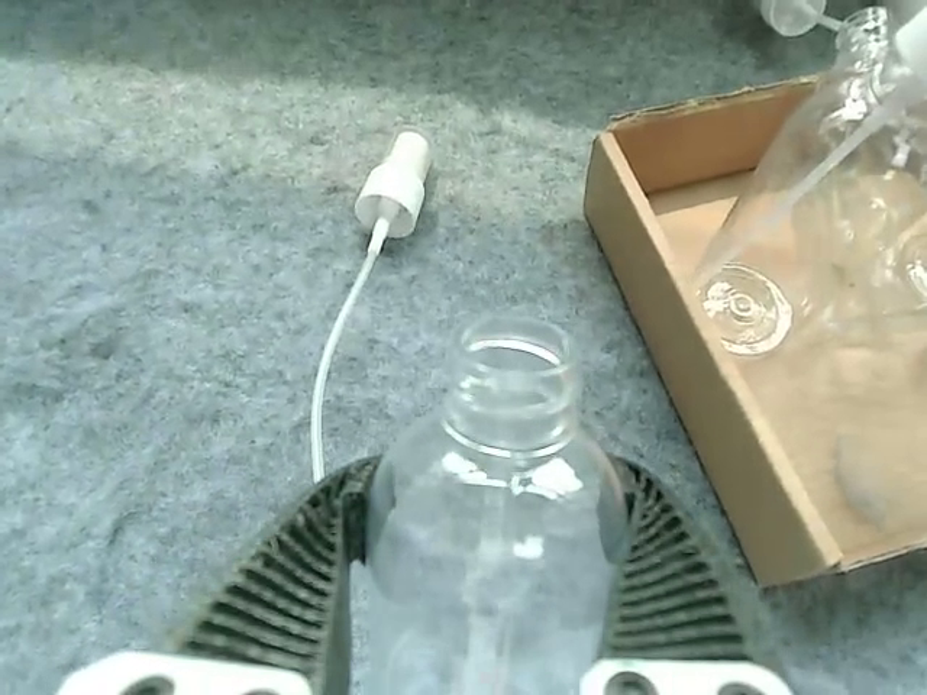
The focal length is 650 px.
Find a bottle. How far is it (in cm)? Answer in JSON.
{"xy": [542, 550], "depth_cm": 11.3}
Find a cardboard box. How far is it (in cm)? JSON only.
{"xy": [671, 167], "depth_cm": 25.4}
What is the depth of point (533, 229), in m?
0.255
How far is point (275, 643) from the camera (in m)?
0.080
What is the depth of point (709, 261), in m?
0.232
